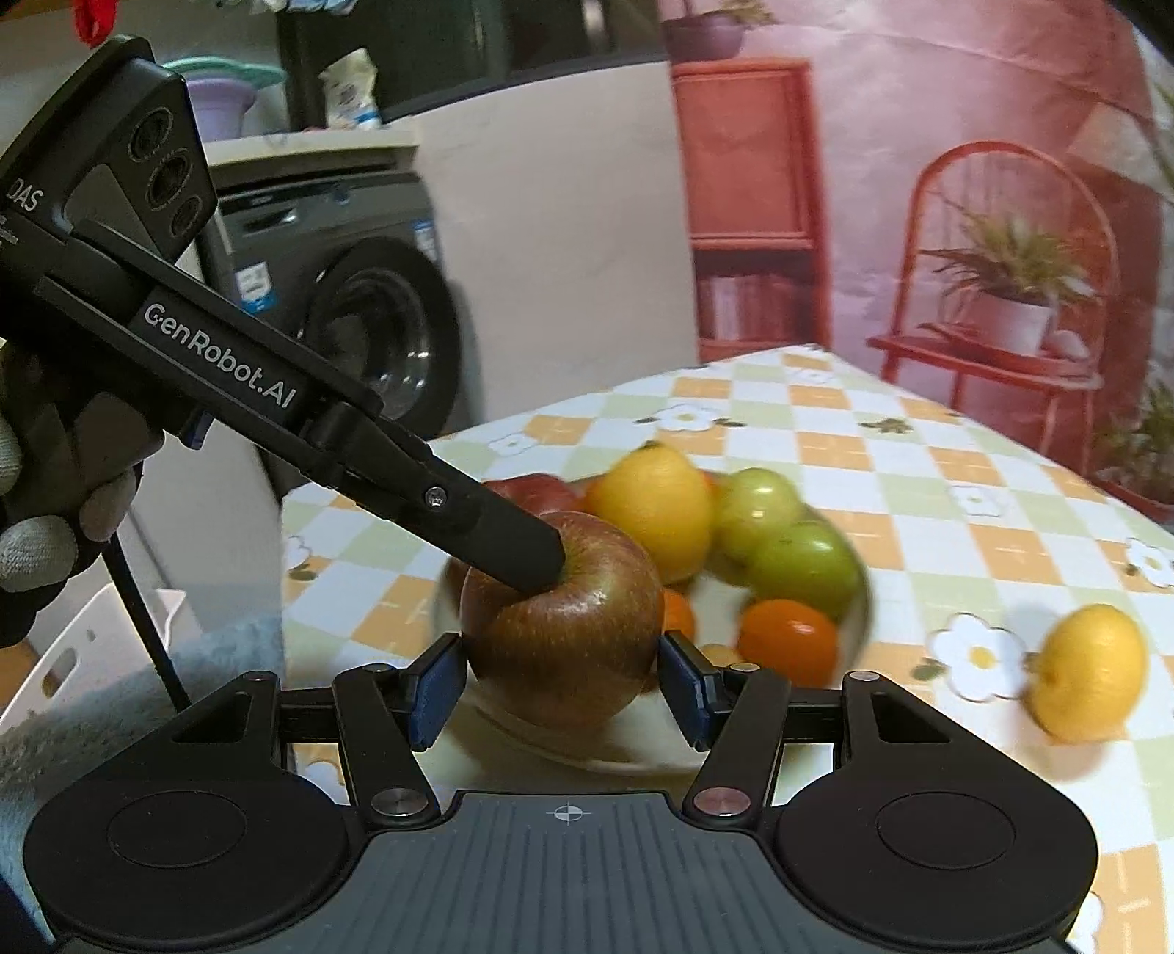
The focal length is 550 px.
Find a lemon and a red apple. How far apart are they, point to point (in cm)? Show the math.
Lemon: pixel (654, 494), depth ≈ 23.1 cm
Red apple: pixel (564, 657), depth ≈ 12.4 cm
Difference across the image ≈ 5.6 cm
Depth difference = 23.1 - 12.4 = 10.7 cm
Distance = √(difference across the image² + depth difference²) = √(5.6² + 10.7²) = 12.1 cm
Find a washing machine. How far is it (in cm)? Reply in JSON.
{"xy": [332, 256], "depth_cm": 88.7}
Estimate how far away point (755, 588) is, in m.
0.22
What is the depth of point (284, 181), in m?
0.80
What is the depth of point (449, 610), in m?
0.24
